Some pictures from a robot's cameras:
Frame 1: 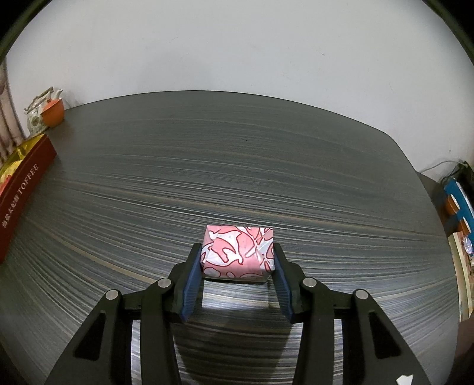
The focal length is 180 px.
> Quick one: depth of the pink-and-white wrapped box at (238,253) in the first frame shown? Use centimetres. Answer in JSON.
{"value_cm": 10.3}
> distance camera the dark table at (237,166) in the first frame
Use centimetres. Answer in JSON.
{"value_cm": 19.7}
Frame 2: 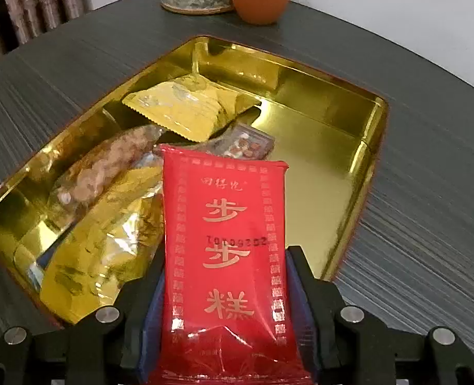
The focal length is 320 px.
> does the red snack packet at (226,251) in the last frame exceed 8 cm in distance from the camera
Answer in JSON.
{"value": true}
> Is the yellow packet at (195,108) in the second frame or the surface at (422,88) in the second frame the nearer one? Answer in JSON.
{"value": "yellow packet at (195,108) in the second frame"}
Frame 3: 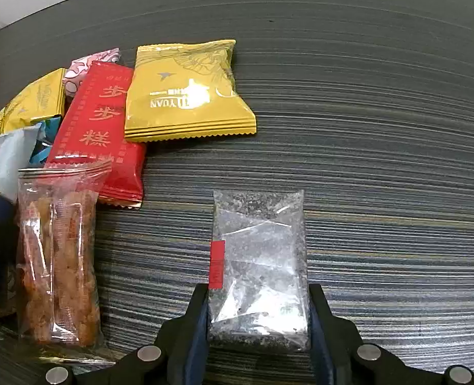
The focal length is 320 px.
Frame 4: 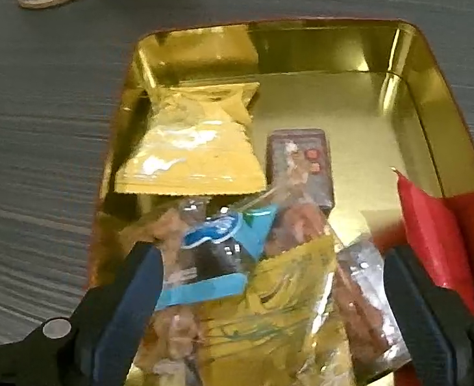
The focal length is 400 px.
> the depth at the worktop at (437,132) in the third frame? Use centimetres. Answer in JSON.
{"value_cm": 15.8}
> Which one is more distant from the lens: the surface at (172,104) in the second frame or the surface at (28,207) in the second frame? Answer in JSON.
{"value": "surface at (172,104) in the second frame"}
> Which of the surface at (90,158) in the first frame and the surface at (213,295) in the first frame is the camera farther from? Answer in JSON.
{"value": "surface at (90,158) in the first frame"}
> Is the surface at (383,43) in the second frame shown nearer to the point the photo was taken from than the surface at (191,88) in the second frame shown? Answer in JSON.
{"value": false}
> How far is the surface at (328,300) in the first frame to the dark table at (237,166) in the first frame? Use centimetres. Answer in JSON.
{"value_cm": 16.2}
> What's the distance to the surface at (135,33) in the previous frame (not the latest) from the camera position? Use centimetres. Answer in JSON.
{"value_cm": 26.4}
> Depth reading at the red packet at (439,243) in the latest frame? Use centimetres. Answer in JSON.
{"value_cm": 15.0}
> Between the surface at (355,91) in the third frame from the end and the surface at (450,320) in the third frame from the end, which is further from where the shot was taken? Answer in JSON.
{"value": "surface at (355,91) in the third frame from the end"}
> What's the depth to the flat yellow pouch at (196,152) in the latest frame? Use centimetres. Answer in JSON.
{"value_cm": 19.4}
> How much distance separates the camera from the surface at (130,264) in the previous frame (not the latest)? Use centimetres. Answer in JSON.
{"value_cm": 14.2}
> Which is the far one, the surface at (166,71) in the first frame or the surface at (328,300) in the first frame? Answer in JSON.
{"value": "surface at (166,71) in the first frame"}
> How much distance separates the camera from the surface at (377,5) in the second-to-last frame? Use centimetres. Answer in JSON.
{"value_cm": 24.7}
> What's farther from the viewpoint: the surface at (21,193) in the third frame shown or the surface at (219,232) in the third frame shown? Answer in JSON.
{"value": "surface at (21,193) in the third frame shown"}
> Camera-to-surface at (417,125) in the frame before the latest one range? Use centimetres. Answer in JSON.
{"value_cm": 16.3}
